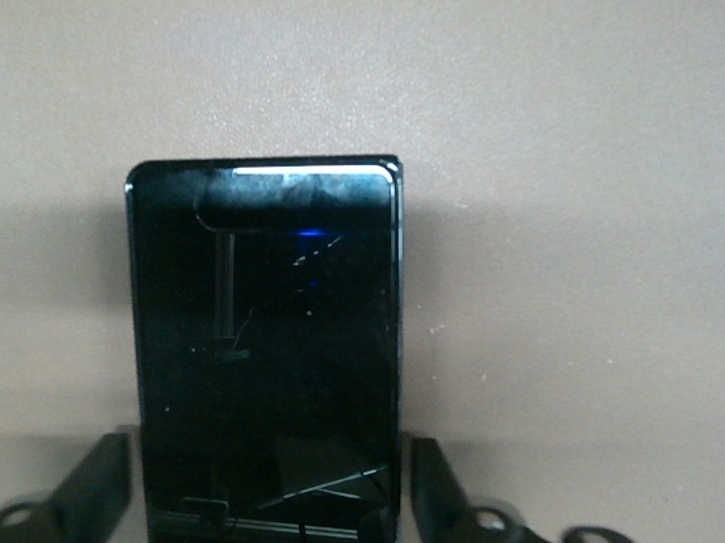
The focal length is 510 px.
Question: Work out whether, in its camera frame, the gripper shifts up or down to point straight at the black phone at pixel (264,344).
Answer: Up

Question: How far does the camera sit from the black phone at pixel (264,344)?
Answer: About 13.4 centimeters

